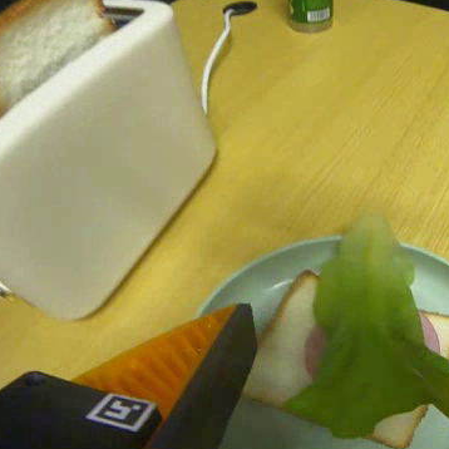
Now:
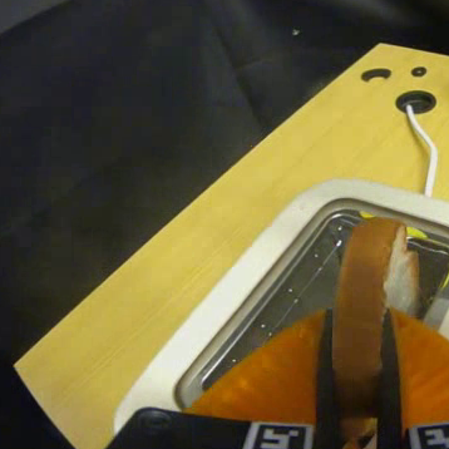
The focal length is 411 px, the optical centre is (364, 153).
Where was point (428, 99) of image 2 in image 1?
[250, 7]
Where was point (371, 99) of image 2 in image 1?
[203, 8]
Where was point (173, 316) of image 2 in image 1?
hidden
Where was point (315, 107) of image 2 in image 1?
hidden
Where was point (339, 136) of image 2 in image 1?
hidden
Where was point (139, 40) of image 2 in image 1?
out of view
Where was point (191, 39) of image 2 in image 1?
out of view
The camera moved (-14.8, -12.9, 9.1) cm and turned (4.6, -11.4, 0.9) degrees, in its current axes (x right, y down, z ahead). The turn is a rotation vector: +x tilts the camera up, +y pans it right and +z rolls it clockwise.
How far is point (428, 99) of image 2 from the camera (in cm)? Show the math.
Same point in image 1: (250, 7)
Lens distortion: too large to triangulate
Depth by eye ≈ 56.2 cm
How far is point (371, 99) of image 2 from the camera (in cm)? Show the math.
Same point in image 1: (203, 8)
Lens distortion: too large to triangulate
Depth by eye ≈ 58.4 cm
